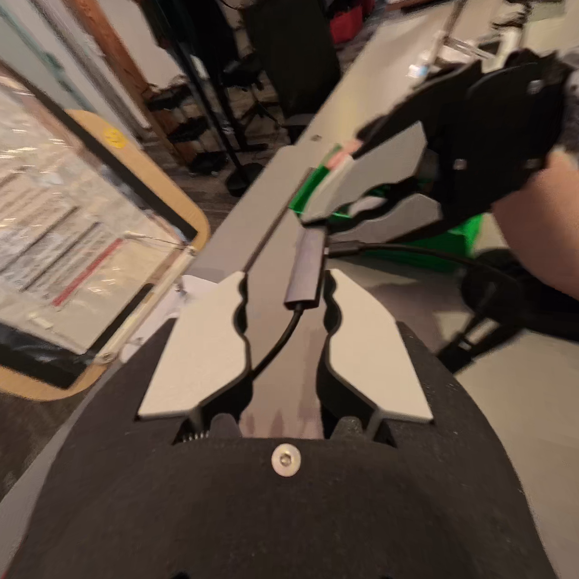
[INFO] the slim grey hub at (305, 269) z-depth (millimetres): 157
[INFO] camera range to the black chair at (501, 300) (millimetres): 328
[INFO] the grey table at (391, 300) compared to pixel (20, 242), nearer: pixel (20, 242)
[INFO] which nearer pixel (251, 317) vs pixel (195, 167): pixel (251, 317)
